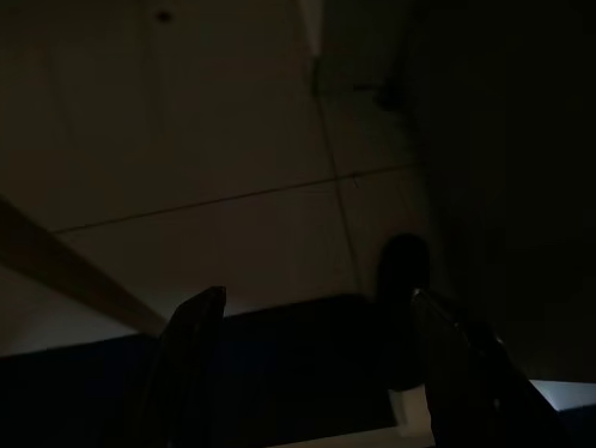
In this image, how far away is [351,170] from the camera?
77.4cm

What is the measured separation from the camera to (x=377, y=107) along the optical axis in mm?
809

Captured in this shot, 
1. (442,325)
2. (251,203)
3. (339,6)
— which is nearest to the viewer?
(442,325)

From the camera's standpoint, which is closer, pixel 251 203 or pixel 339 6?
pixel 339 6

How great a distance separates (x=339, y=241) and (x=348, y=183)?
9.5cm

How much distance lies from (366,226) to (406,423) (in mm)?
286

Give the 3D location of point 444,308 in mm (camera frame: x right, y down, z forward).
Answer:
(29, 17, 96)

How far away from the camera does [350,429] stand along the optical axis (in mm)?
656

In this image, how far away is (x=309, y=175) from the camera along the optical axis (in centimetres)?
77.1

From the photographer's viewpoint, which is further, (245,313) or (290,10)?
(290,10)

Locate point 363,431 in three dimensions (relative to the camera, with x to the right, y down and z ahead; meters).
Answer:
(0.089, 0.283, 0.656)

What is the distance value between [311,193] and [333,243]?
87mm

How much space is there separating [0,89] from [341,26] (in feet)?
1.958

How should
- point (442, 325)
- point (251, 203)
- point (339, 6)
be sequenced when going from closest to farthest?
point (442, 325)
point (339, 6)
point (251, 203)

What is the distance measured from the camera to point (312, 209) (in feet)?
2.475

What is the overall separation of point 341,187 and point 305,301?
0.614ft

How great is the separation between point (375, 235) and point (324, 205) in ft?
0.293

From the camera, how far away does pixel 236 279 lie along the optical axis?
720 mm

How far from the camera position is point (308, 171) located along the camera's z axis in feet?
2.535

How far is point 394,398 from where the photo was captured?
2.199ft

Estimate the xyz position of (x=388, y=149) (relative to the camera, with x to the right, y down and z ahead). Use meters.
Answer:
(0.143, -0.119, 0.787)

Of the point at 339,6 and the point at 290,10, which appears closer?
the point at 339,6

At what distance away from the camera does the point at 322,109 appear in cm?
80.6
